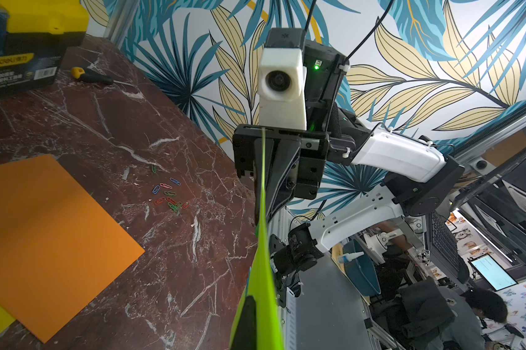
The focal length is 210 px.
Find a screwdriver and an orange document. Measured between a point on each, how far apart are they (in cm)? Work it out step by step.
Screwdriver: pixel (89, 76), depth ≈ 46.9 cm
Orange document: pixel (44, 248), depth ≈ 26.8 cm
Difference across the image ≈ 32.2 cm
Depth difference = 46.9 − 26.8 = 20.1 cm
Total distance = √(difference across the image² + depth difference²) = √(32.2² + 20.1²) = 38.0 cm
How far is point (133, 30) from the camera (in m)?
0.659
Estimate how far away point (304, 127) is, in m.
0.216
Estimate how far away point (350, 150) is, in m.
0.298
